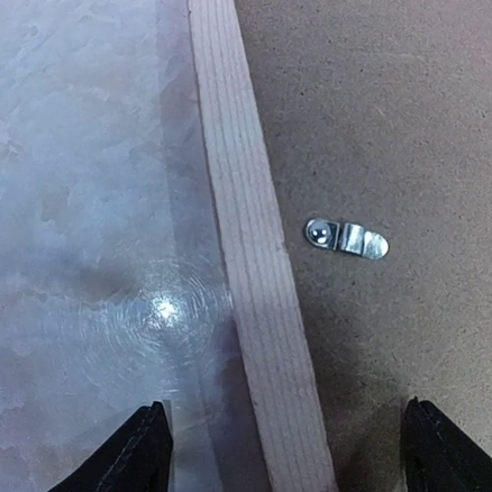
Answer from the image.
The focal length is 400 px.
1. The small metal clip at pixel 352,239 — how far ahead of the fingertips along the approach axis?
about 0.033 meters
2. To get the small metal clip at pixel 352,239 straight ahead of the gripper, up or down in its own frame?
up
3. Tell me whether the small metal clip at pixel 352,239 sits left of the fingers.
no
